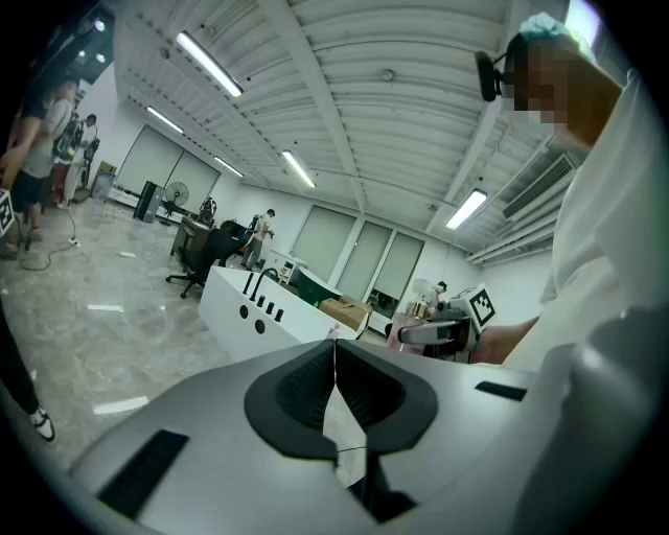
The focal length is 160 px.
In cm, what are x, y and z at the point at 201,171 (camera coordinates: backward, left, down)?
(-404.9, 462.1, -328.7)

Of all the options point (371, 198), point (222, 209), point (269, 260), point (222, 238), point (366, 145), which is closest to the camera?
point (222, 238)

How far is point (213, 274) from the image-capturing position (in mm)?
1328

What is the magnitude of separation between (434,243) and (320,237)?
10.036ft

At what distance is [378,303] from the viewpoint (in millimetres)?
3832

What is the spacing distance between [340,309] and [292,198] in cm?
413.1

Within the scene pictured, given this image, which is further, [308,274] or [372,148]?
[308,274]

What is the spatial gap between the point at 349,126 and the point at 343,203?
2.46m

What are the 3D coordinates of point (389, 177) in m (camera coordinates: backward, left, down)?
(-2.519, -0.985, -1.589)

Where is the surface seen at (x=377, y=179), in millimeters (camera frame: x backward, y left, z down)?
(-2729, -832, -1654)

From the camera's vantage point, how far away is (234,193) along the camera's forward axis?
5.50 metres

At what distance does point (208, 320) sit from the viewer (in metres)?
1.28

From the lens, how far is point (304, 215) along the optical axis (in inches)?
183.41

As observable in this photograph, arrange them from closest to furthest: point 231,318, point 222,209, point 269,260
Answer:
point 231,318 → point 269,260 → point 222,209

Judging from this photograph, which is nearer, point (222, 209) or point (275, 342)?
point (275, 342)

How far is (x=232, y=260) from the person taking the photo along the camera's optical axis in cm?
395.2

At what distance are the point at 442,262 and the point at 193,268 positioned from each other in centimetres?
461.8

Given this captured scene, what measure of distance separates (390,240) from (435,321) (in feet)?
12.75

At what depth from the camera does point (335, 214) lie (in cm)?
447.7

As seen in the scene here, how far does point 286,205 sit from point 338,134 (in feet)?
11.52

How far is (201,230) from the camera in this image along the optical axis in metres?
1.94

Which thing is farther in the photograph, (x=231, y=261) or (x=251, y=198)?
(x=251, y=198)

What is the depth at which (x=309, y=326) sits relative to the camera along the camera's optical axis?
3.898 ft
